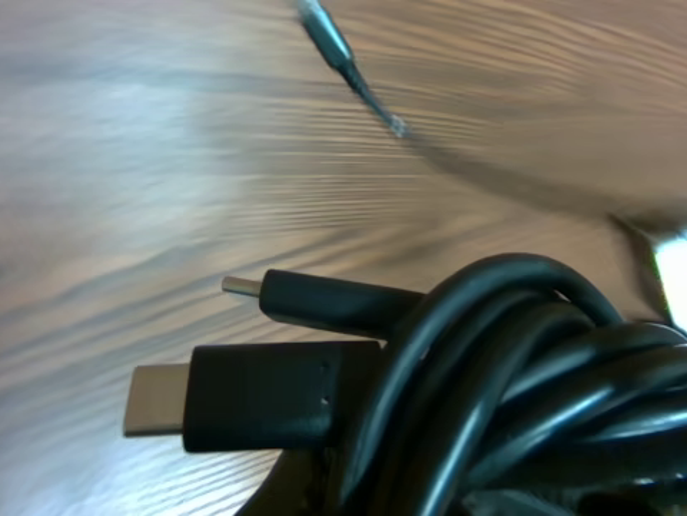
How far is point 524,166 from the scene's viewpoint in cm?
37.3

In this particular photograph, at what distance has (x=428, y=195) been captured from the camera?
326 mm

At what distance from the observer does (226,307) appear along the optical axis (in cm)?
26.2

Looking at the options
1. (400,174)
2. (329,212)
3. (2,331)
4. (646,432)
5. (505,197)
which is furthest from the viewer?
(505,197)

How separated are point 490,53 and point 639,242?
27.0 centimetres

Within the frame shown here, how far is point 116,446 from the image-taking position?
24.0cm

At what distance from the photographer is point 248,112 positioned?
0.852 ft

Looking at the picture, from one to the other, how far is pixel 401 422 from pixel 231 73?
0.763ft

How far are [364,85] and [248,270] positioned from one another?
13.7 cm

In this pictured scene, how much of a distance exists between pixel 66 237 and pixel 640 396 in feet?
0.77

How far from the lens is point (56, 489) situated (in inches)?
8.99

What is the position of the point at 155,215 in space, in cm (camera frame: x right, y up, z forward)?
(-9.5, 2.1, 24.1)

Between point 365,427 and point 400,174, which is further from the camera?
point 400,174

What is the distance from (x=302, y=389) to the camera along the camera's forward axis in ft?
0.26

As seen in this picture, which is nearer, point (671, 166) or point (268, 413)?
point (268, 413)

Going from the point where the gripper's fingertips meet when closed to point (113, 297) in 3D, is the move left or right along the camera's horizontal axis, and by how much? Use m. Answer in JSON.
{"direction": "left", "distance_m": 0.117}

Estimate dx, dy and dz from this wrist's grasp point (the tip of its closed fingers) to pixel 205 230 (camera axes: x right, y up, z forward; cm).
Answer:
(-7.8, 4.9, 15.9)

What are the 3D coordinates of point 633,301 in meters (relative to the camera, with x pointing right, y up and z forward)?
(0.303, -0.046, 0.469)

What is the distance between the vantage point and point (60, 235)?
22.2cm

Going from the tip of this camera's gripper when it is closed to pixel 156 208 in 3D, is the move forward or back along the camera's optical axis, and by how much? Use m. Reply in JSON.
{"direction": "forward", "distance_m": 0.146}

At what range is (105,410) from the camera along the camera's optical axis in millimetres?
236

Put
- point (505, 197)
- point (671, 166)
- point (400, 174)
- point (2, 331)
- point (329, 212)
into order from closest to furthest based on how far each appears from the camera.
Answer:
1. point (2, 331)
2. point (329, 212)
3. point (400, 174)
4. point (505, 197)
5. point (671, 166)

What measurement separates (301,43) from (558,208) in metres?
0.26

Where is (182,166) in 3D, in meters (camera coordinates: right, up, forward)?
(-0.083, 0.047, 0.246)

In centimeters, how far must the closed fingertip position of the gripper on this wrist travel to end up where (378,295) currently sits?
2.7

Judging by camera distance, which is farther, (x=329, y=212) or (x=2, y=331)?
(x=329, y=212)

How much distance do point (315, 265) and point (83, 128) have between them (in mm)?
139
